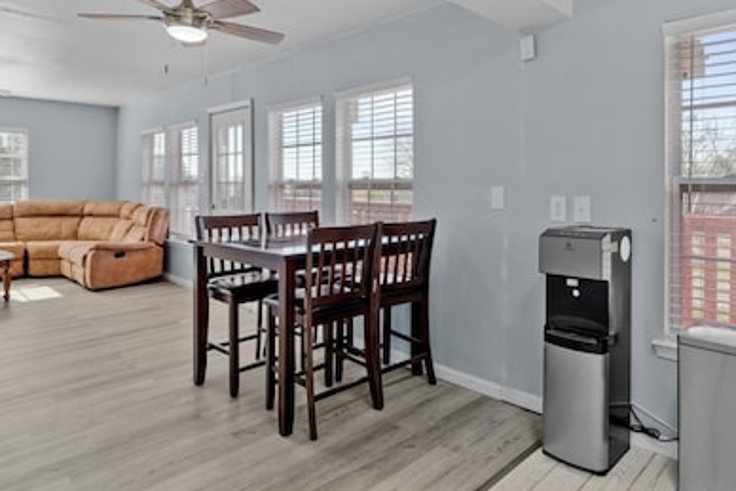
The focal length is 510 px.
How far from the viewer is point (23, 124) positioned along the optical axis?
7996mm

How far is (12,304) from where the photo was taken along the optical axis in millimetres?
5940

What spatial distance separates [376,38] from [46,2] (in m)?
2.14

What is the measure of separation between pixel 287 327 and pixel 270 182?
8.39 feet

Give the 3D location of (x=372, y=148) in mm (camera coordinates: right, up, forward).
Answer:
(62, 731, 3751)

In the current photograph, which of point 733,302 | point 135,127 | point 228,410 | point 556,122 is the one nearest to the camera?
point 733,302

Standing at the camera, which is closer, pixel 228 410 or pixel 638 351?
pixel 638 351

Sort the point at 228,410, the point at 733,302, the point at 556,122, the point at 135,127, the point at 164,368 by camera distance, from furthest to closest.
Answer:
the point at 135,127 > the point at 164,368 > the point at 228,410 > the point at 556,122 > the point at 733,302

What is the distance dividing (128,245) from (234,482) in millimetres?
4821

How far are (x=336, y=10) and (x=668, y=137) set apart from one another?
2340 mm

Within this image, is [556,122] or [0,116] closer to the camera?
[556,122]

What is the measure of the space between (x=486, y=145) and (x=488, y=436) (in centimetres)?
156

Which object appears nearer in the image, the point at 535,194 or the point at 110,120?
the point at 535,194

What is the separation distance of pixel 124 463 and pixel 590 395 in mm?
2067

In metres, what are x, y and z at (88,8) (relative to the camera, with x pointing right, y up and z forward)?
(-1.86, 1.64, 3.67)

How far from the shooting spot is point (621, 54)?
7.06ft

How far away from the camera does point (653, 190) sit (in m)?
2.11

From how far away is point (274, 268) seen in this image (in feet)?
8.93

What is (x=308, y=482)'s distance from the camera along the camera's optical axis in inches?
91.0

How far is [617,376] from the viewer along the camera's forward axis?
85.0 inches

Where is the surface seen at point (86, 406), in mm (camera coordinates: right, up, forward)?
(-1489, -852, 3229)

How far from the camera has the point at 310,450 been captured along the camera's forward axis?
258 centimetres

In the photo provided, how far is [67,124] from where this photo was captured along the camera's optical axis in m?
8.28
